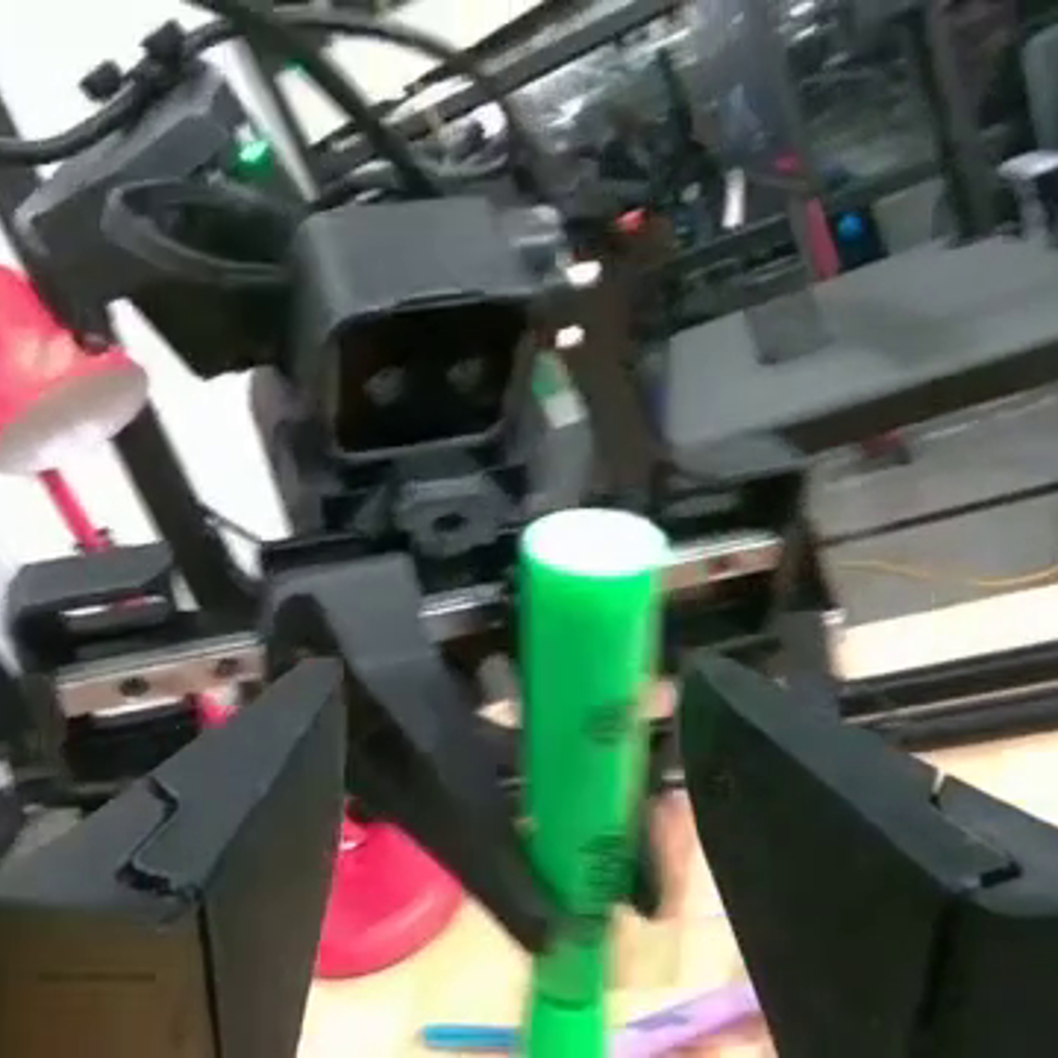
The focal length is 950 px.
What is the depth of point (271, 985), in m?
0.07
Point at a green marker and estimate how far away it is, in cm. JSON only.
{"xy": [595, 553], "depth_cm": 12.8}
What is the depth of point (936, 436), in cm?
344.7
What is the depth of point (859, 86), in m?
3.29
